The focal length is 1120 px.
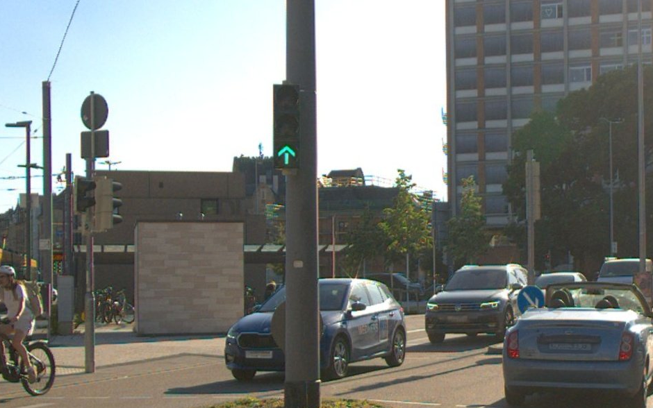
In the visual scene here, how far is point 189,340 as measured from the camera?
89.5ft

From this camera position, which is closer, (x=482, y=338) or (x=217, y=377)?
(x=217, y=377)

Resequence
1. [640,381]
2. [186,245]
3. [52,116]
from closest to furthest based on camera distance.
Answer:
1. [640,381]
2. [186,245]
3. [52,116]

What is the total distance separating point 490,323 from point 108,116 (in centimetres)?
947

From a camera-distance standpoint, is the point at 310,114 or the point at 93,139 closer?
the point at 310,114

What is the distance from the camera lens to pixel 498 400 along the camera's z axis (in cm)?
1337

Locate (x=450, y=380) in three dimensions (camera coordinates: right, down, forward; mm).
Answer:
(1757, 2392, 15793)

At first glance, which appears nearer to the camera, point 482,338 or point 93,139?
point 93,139

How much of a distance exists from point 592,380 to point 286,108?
4279 mm

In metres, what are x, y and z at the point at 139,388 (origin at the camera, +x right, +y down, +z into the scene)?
(-2.70, 2.55, 16.45)

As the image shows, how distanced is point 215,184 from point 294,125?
56909mm

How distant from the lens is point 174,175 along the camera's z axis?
67.4m

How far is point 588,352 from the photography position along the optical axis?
472 inches

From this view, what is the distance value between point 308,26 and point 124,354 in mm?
12628

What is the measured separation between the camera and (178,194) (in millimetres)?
67351

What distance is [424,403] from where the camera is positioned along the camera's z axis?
42.7 feet

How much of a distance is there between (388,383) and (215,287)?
1472cm

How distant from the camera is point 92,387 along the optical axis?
16769 millimetres

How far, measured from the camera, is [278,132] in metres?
11.2

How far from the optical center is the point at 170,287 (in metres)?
29.4

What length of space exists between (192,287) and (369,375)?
43.3 feet

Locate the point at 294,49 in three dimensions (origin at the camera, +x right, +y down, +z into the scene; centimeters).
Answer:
(-32, -149, 1152)

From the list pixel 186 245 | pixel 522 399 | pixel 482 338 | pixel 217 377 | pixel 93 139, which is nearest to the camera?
pixel 522 399
